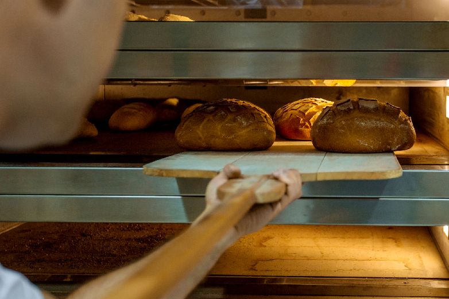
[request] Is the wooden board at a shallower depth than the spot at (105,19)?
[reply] No.
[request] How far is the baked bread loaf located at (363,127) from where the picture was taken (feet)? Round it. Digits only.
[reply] 6
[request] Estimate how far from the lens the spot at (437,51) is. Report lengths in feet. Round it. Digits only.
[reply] 5
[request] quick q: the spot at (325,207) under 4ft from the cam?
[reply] No.
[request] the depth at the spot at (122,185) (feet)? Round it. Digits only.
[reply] 5
